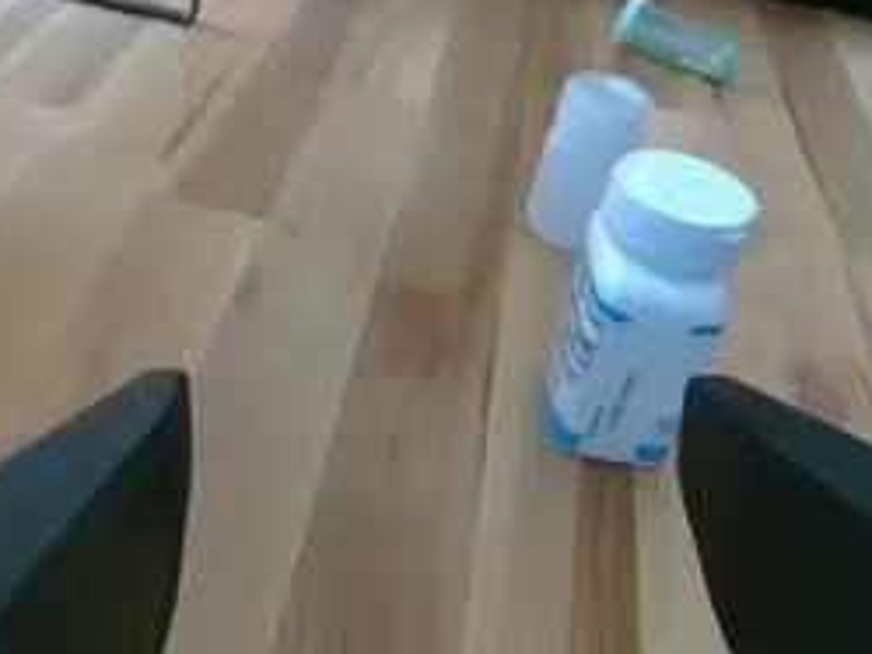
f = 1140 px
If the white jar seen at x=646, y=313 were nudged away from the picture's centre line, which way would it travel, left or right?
Right.
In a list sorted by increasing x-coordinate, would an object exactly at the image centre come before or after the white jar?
Before.
